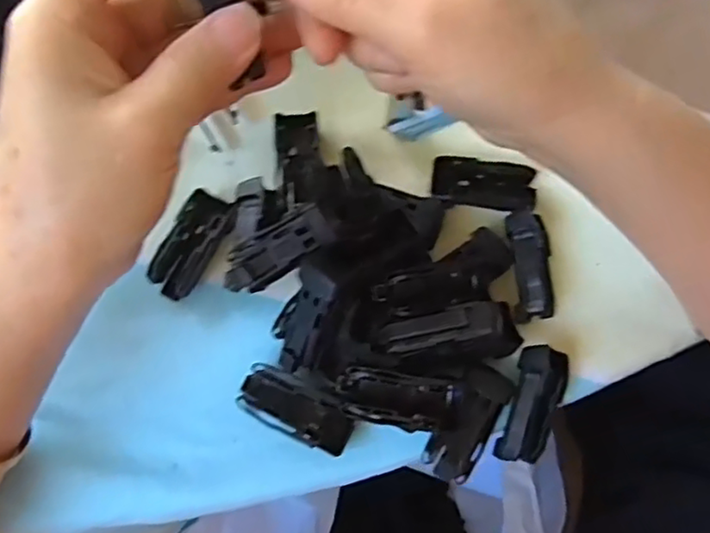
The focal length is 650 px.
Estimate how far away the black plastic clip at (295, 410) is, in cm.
25.9
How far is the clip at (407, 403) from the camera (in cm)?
24.3
